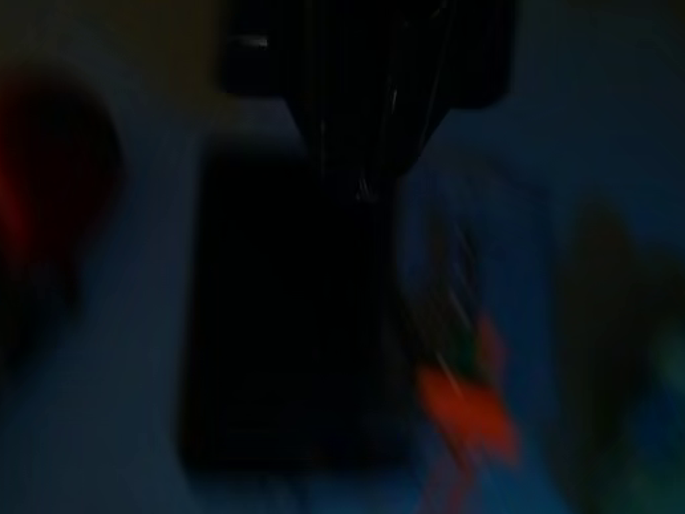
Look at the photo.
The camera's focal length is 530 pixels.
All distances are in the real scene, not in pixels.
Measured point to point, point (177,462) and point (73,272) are 3 in apart.
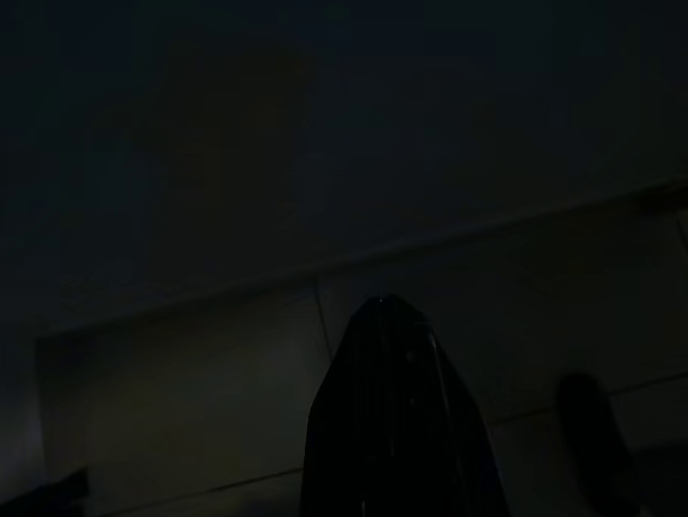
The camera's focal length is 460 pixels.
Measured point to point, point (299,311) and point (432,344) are 26 in apart.
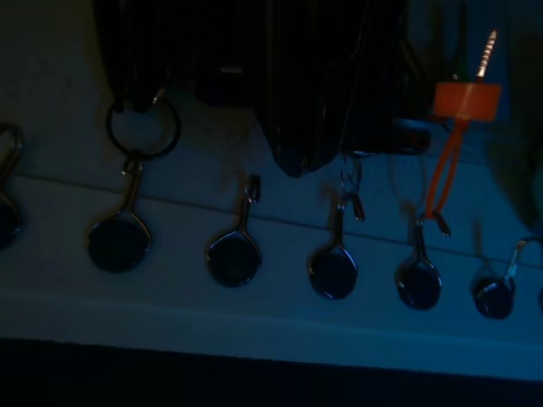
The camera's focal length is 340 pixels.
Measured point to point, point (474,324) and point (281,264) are 4 in apart.
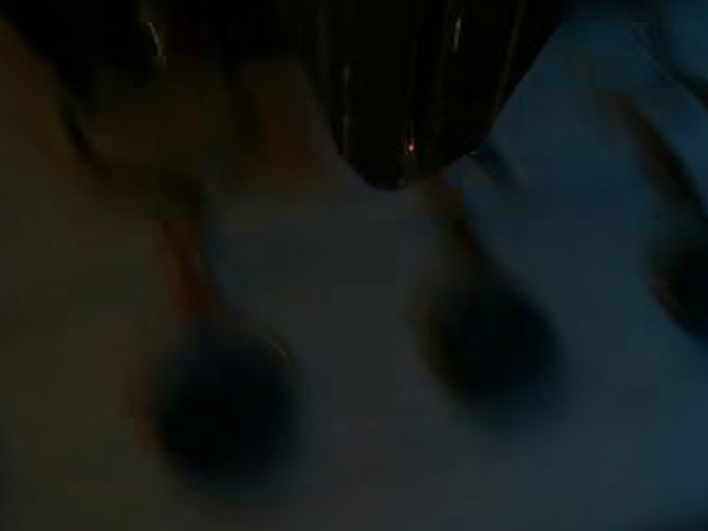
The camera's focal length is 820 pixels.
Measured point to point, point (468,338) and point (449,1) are 3 in apart.
